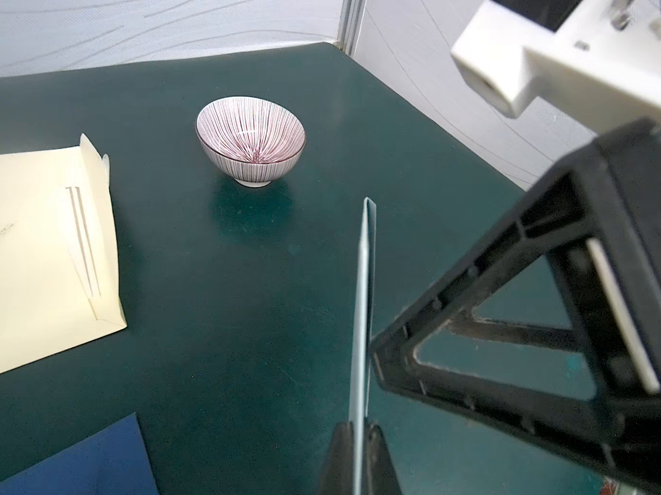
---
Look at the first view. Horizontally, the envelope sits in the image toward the left.
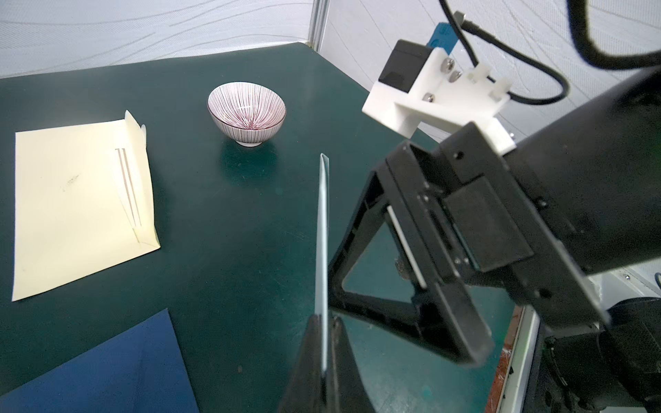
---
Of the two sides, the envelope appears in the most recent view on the left.
